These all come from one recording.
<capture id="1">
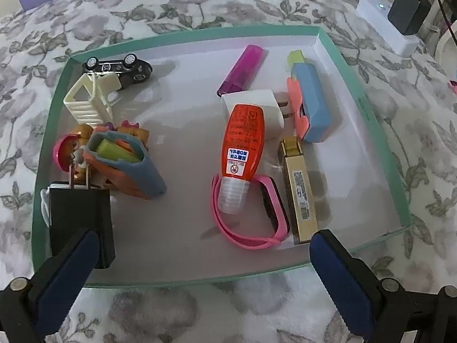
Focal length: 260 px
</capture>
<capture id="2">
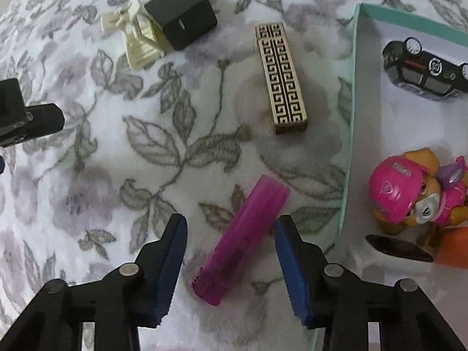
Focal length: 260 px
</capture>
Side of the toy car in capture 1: left.
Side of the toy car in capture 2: right.
